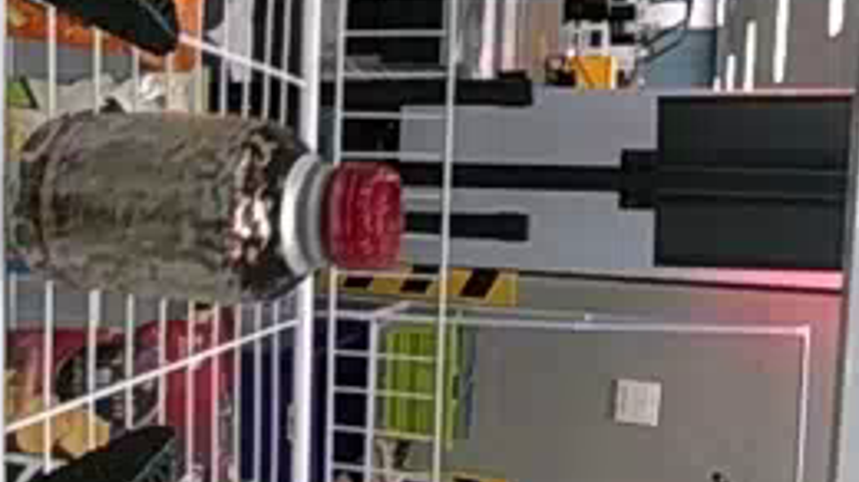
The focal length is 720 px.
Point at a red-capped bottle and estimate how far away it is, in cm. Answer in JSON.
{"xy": [170, 206], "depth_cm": 22.5}
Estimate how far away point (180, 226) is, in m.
0.22
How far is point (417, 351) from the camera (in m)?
1.87
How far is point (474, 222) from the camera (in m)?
1.66
